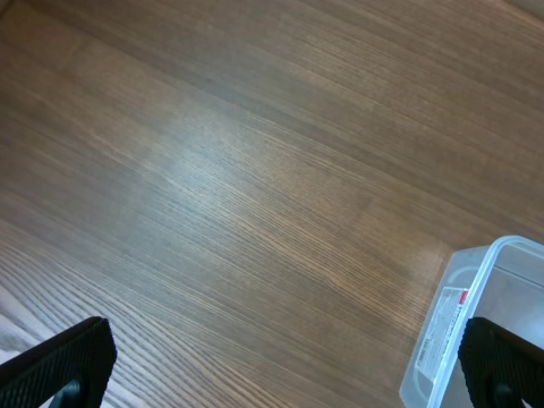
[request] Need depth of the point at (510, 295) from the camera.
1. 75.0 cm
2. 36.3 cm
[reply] 2
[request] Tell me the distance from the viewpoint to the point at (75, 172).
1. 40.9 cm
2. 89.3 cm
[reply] 1
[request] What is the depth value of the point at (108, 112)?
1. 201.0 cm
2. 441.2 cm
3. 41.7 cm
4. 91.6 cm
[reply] 3
